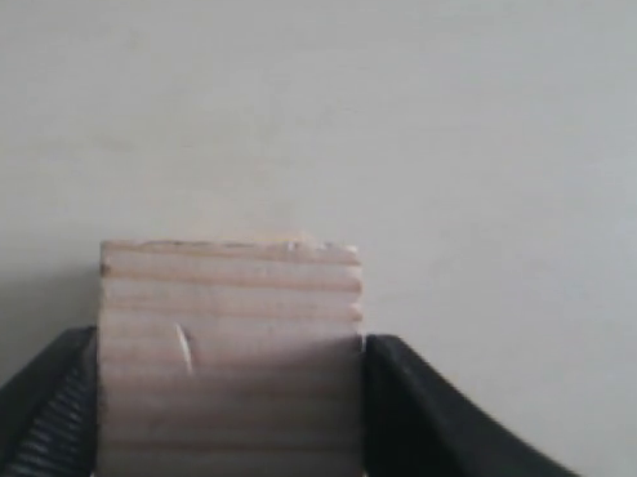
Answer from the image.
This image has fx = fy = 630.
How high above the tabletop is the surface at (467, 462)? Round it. 26 cm
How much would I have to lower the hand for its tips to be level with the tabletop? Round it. 21 cm
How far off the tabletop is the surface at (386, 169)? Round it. 0 cm
